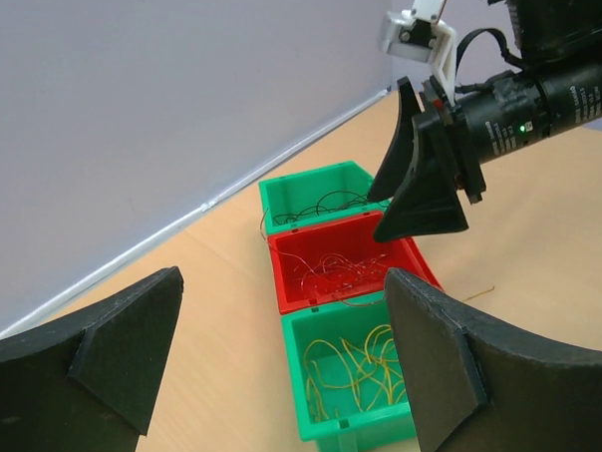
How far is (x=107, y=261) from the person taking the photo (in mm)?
598

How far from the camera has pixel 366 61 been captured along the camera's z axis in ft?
2.824

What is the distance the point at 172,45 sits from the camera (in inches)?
21.57

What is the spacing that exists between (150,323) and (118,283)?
497mm

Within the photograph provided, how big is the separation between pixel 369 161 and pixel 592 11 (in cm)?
46.6

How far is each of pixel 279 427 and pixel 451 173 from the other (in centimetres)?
28.1

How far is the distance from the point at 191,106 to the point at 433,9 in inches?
16.84

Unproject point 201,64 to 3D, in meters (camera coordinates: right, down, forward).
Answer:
(-0.150, -0.244, 0.589)

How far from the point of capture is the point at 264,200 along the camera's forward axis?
20.72 inches

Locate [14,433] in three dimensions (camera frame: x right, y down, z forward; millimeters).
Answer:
(-48, 35, 64)

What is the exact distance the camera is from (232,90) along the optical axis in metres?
0.646

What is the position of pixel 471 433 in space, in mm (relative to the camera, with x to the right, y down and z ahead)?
(35, 43, 79)

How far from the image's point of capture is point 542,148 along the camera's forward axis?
655 mm

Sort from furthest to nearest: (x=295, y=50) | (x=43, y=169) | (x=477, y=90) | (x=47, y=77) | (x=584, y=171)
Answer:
(x=295, y=50)
(x=584, y=171)
(x=43, y=169)
(x=47, y=77)
(x=477, y=90)

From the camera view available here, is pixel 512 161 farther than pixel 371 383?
Yes

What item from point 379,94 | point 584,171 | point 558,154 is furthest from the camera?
point 379,94

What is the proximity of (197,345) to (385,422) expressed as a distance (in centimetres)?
24.9

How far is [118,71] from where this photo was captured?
0.509m

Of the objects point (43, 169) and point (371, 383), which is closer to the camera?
point (371, 383)

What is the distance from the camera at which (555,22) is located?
0.252m

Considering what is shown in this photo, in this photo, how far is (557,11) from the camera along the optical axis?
24.9 cm

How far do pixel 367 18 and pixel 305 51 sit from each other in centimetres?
18.7

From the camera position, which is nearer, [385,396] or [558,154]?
[385,396]
